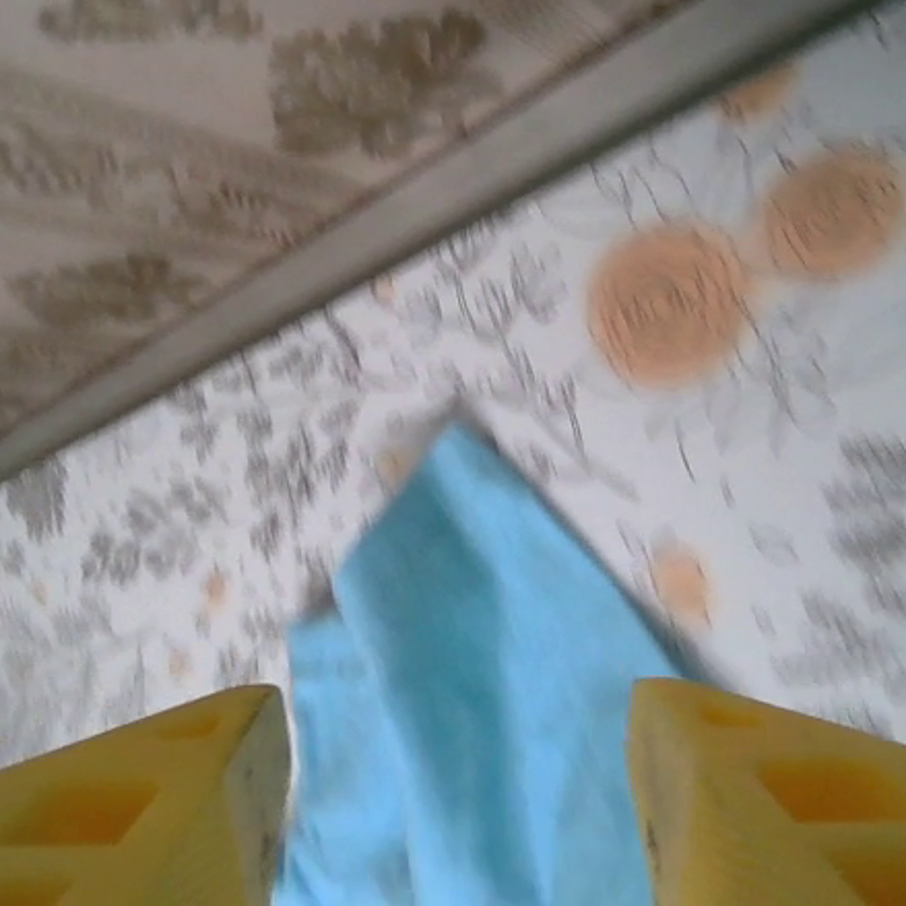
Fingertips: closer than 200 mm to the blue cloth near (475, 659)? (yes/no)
Yes.
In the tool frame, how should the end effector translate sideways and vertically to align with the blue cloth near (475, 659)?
Right: 7 mm / down: 80 mm.
